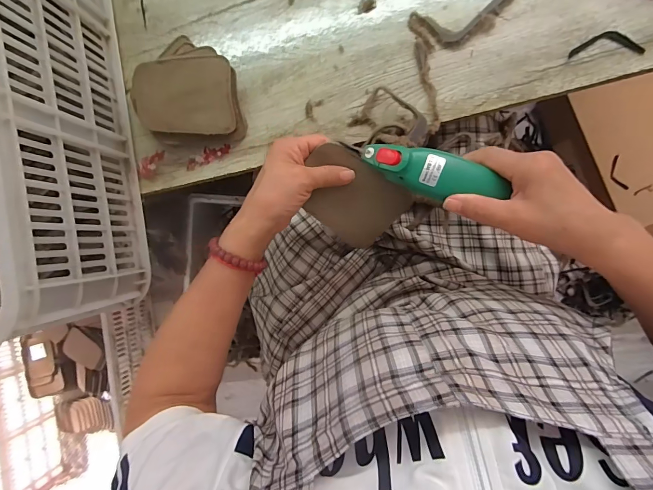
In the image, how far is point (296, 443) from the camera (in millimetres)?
233

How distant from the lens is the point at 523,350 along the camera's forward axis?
9.80 inches

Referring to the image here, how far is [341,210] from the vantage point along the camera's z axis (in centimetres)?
37.8

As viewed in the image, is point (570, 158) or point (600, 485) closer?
point (600, 485)

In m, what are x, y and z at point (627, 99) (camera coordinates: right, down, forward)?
(0.637, -0.309, 0.751)

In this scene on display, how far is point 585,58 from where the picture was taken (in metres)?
0.404

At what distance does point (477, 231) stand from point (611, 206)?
1.930 feet

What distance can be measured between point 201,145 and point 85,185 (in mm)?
146

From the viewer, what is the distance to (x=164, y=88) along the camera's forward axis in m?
0.426

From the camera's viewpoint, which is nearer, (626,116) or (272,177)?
(272,177)

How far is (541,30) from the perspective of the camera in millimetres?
411

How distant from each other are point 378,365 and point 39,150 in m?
0.409

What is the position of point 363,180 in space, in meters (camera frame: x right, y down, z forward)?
(0.038, -0.066, 0.363)

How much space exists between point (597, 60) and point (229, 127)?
1.433ft

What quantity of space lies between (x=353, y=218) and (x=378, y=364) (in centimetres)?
17.4

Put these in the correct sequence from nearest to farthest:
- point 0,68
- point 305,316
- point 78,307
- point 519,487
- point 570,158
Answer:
point 519,487 < point 0,68 < point 78,307 < point 305,316 < point 570,158

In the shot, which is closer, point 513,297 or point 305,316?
point 513,297

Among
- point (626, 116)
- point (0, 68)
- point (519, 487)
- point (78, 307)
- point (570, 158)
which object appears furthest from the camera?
point (570, 158)

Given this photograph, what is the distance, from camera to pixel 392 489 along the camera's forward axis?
0.211 m

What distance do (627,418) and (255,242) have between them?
295 millimetres

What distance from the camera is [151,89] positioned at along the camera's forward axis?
0.425 m

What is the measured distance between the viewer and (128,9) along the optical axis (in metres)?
0.499

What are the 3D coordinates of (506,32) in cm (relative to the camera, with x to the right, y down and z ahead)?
(21.3, -25.1, 41.9)
